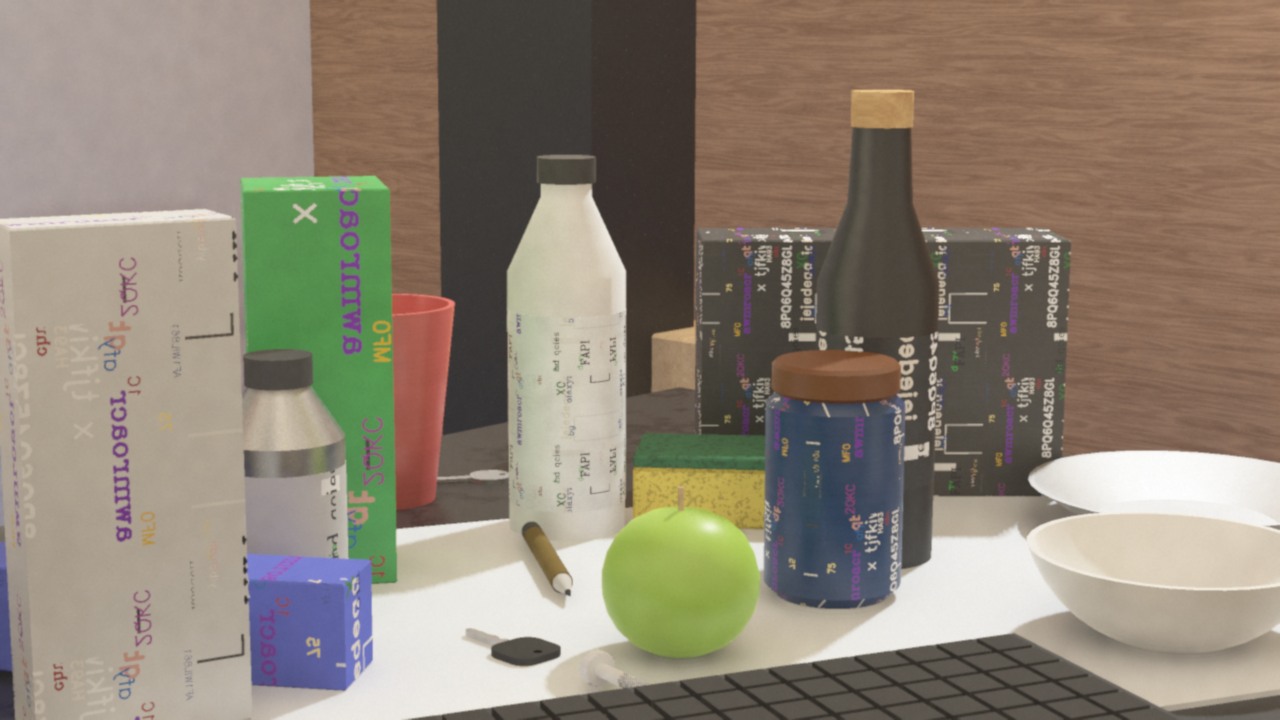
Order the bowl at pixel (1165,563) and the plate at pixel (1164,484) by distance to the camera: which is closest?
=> the bowl
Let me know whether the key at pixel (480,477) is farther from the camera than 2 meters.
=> no
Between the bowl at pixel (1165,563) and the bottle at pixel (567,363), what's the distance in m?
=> 0.307 meters
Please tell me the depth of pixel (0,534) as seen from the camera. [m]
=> 1.032 meters
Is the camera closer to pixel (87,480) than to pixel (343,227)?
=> yes
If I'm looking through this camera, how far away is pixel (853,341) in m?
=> 0.946 meters
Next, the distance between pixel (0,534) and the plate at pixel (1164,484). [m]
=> 0.631 meters
